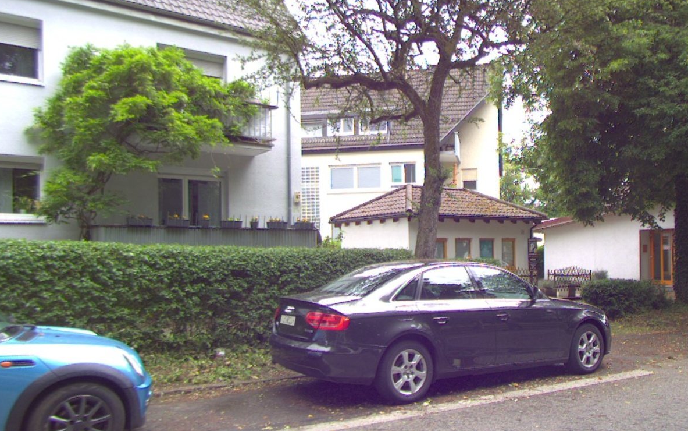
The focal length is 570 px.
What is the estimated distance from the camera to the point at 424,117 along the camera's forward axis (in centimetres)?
1031

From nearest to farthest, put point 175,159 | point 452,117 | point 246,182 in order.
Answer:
point 452,117 < point 175,159 < point 246,182

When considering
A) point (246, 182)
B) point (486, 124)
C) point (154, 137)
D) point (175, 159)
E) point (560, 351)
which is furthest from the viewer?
point (486, 124)

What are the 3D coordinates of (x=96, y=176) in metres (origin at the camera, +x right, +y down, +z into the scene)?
(-5.58, -0.82, 13.69)

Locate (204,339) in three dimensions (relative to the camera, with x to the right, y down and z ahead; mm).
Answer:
(-1792, 1544, 7544)

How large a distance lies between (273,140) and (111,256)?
9.50 meters

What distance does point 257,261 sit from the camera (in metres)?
7.78

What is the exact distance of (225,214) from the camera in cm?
1328

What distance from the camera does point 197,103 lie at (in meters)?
13.9

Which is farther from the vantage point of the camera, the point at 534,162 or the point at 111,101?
the point at 534,162

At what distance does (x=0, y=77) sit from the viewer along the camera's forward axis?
42.3 ft

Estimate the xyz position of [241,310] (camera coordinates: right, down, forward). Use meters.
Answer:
(-1.36, 1.23, 7.77)

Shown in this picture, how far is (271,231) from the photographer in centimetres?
1395

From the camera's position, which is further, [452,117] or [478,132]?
[478,132]

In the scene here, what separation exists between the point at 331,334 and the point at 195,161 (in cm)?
1045

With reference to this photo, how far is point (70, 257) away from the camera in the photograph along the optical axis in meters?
6.72

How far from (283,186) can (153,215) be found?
11.6 ft

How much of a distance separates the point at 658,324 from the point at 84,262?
1053 cm

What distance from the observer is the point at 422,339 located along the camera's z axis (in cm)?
595

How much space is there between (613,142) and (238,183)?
973cm

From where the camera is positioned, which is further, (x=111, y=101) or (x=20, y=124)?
(x=20, y=124)

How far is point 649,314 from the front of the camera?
1189cm

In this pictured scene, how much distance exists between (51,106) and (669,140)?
1340 centimetres
